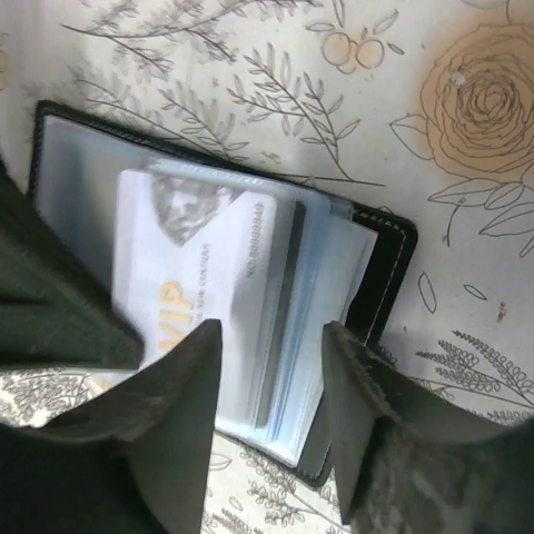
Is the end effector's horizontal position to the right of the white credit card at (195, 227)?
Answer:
Yep
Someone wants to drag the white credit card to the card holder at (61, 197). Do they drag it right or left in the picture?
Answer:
left
